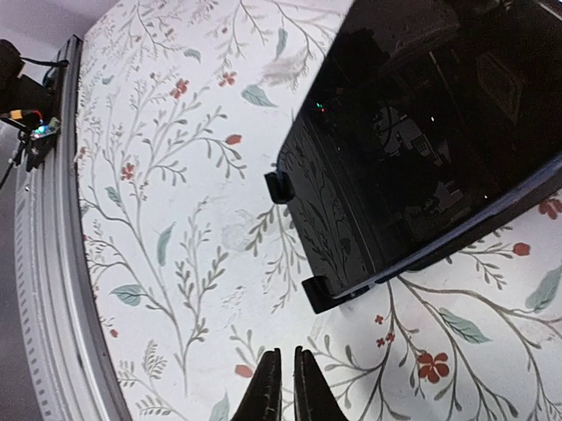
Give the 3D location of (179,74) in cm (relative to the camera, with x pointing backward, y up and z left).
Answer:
(-22.1, 11.1, 8.5)

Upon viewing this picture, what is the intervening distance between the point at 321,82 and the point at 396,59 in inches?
1.42

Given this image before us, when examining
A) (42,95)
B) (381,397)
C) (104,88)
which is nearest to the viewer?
(381,397)

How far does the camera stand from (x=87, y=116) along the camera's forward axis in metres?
0.267

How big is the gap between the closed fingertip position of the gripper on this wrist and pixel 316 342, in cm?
4.0

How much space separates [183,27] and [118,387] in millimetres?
317

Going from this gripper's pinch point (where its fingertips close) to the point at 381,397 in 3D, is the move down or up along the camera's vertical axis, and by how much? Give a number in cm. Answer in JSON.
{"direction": "down", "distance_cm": 3.2}

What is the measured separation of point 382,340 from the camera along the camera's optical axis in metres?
0.119

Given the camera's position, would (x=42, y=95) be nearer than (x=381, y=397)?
No

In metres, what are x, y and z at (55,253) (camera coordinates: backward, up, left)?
(-0.224, -0.041, 0.213)

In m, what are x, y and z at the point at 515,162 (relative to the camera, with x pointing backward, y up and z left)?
(-0.040, 0.008, -0.040)

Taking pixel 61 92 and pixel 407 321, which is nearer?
pixel 407 321

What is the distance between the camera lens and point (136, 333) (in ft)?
0.545

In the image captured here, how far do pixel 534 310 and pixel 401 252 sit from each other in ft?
0.307

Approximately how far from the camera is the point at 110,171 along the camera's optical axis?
219 mm

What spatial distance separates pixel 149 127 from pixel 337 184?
7.16 inches

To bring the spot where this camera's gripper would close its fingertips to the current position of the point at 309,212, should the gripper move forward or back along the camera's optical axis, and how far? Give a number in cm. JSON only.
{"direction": "forward", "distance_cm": 2.6}

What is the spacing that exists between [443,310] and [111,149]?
0.266m

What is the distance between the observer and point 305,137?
0.110 m

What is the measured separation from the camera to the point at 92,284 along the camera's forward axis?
193 millimetres

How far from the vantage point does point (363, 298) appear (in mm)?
128

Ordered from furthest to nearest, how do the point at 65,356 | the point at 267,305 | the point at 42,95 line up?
the point at 42,95
the point at 65,356
the point at 267,305

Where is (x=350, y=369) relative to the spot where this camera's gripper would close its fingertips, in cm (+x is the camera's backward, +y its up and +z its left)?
(-2.7, -2.0, -3.0)

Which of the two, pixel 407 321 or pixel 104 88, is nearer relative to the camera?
pixel 407 321

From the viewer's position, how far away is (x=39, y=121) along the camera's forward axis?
292 mm

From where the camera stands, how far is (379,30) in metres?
0.060

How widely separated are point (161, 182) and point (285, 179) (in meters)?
0.101
